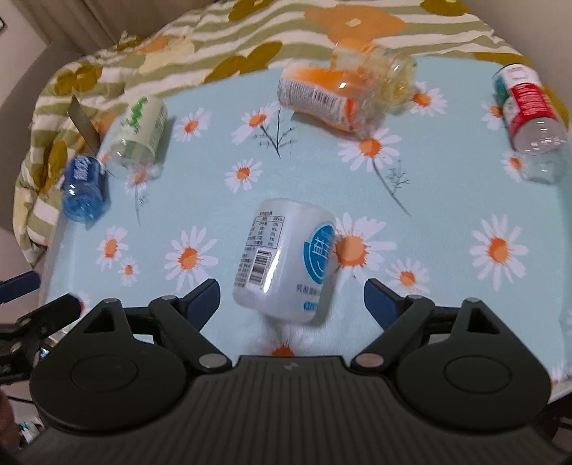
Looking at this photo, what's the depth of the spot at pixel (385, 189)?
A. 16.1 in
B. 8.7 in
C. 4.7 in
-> B. 8.7 in
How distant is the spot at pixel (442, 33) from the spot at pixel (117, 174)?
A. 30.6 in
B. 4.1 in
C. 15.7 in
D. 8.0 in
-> A. 30.6 in
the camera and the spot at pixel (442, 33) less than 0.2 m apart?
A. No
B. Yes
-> A. No
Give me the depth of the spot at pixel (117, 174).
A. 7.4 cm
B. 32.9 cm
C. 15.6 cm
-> B. 32.9 cm
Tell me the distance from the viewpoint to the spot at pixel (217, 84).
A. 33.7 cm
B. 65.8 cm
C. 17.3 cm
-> A. 33.7 cm
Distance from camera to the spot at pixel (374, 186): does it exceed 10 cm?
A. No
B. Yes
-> B. Yes
